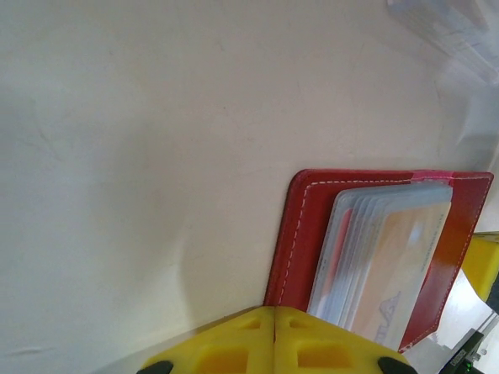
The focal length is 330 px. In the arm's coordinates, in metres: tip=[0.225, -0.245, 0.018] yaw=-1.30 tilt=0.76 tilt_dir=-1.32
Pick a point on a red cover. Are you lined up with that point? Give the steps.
Red cover: at (313, 191)
Spot straight below the gripper: (266, 317)
Error right in the picture ≈ 0.015 m
Error up in the picture ≈ 0.037 m
Picture right, in the arm's axes = (cos(yaw), sin(yaw)) = (cos(-1.30), sin(-1.30)) = (0.267, -0.964)
Picture up, in the arm's axes = (-sin(yaw), cos(yaw)) = (0.964, 0.267)
Move = error right × picture right + error up × picture up = 0.015 × (0.267, -0.964) + 0.037 × (0.964, 0.267) = (0.040, -0.005) m
Goal = tip + move = (0.225, -0.245) + (0.040, -0.005) = (0.265, -0.250) m
Length of the move = √(0.040² + (-0.005)²) = 0.040 m
Lined up (within 0.02 m)? 0.040 ≥ 0.02, so no
